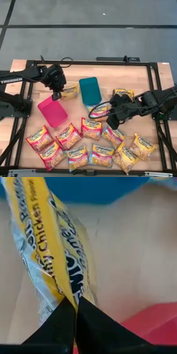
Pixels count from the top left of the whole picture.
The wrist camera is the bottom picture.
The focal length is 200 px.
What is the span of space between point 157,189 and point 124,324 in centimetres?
18.6

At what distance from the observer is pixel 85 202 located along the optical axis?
25.5cm

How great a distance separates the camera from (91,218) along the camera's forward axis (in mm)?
256

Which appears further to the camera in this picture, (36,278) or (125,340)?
(36,278)

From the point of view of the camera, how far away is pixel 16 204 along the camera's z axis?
98 millimetres

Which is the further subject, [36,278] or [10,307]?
[10,307]

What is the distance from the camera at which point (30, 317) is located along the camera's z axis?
0.721 ft

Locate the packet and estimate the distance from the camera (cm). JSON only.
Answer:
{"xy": [46, 242], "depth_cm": 9.6}

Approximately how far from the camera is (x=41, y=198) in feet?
0.328

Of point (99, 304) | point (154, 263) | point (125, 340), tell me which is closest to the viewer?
point (125, 340)

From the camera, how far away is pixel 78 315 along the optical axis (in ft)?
0.280

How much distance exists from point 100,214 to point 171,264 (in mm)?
114

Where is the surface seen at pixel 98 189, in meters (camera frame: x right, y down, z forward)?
(0.011, -0.096, 0.258)

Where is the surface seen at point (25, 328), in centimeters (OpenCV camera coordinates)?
(-7.1, 7.2, 21.7)

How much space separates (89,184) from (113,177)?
1.37 inches

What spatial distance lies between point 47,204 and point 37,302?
0.150 metres

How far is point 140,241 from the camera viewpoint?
0.271 metres

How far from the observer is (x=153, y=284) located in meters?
0.269
